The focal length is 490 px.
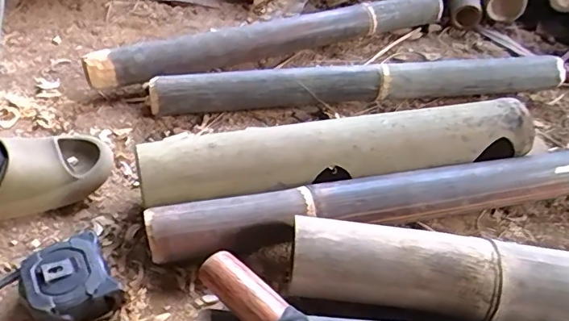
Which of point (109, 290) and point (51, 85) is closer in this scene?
point (109, 290)

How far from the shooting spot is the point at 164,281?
0.511 m

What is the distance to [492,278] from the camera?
1.490 ft

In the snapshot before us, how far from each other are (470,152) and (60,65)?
24.83 inches

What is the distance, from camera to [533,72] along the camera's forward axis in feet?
2.677

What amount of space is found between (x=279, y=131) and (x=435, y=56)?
1.465 ft

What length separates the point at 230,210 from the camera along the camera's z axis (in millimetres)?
512

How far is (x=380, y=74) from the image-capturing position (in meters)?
0.731

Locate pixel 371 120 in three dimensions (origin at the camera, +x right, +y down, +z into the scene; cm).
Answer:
(10.3, -4.8, 58.8)

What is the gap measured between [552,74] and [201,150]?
61.9 cm

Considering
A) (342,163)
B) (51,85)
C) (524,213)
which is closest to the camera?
(342,163)

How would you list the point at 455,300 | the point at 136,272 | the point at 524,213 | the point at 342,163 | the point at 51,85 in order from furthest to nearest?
the point at 51,85 → the point at 524,213 → the point at 342,163 → the point at 136,272 → the point at 455,300

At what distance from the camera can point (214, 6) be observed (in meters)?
0.932

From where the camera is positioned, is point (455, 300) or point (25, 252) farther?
point (25, 252)

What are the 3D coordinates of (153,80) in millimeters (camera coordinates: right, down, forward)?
(-184, -113, 693)

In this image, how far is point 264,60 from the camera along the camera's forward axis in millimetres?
838

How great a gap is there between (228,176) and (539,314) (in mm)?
332

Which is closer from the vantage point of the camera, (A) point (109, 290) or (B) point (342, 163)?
(A) point (109, 290)

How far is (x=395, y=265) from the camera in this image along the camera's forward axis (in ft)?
1.463

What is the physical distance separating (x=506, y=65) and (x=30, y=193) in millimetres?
730

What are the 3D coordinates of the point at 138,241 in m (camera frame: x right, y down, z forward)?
(-0.160, 0.089, 0.540)

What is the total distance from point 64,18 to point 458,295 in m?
0.813

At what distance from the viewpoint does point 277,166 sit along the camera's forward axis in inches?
21.61
